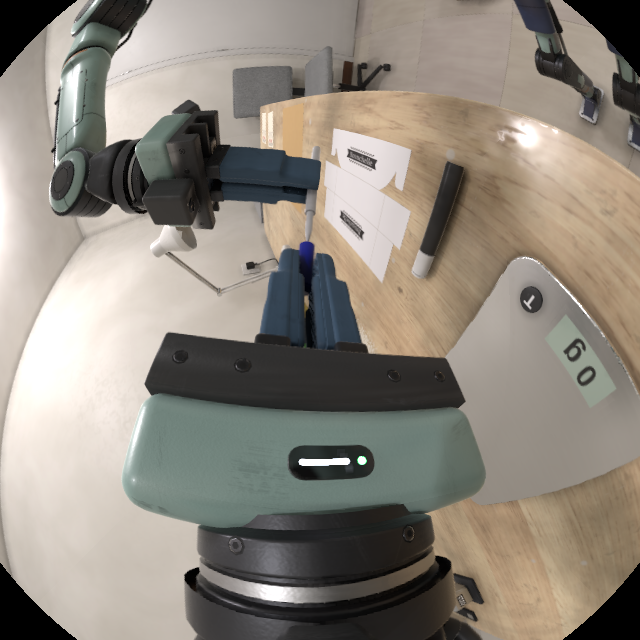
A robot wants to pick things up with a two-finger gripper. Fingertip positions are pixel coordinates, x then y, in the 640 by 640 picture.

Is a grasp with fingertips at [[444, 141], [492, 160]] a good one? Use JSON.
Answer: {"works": false, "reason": "misses"}

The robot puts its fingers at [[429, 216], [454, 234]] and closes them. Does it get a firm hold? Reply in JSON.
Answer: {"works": true}

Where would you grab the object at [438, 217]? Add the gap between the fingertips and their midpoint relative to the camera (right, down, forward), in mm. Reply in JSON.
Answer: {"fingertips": [[425, 215], [457, 239]], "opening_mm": 46, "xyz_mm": [114, -88, 197]}

